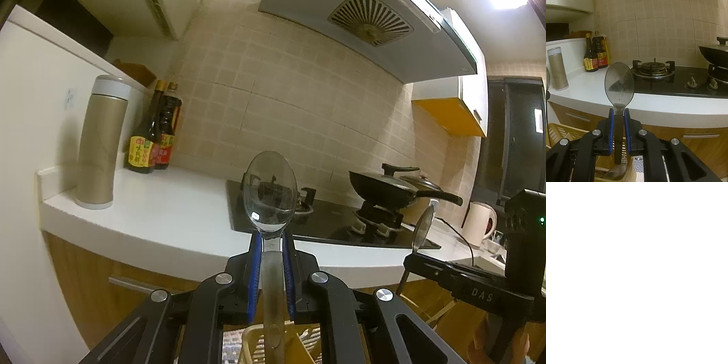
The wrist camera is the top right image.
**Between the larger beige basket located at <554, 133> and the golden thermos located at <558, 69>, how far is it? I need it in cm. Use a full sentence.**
The distance separating the golden thermos located at <558, 69> and the larger beige basket located at <554, 133> is roughly 32.1 centimetres.

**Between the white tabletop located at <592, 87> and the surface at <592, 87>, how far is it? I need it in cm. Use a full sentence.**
The distance separating the surface at <592, 87> and the white tabletop located at <592, 87> is roughly 0.5 centimetres.

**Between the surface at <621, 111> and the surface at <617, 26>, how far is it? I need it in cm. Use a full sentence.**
The distance separating the surface at <617, 26> and the surface at <621, 111> is roughly 81.6 centimetres.

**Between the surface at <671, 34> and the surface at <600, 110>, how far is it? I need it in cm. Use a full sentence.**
The distance separating the surface at <600, 110> and the surface at <671, 34> is roughly 69.7 centimetres.

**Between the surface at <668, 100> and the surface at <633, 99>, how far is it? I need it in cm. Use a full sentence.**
The distance separating the surface at <633, 99> and the surface at <668, 100> is roughly 10.5 centimetres.

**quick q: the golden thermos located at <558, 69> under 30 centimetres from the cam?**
nope

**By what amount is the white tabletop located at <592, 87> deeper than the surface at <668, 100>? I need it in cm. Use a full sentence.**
From the camera, the white tabletop located at <592, 87> is more distant than the surface at <668, 100> by 11.8 centimetres.

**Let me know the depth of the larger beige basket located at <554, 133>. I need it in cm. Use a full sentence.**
The image puts the larger beige basket located at <554, 133> at a depth of 16.6 centimetres.

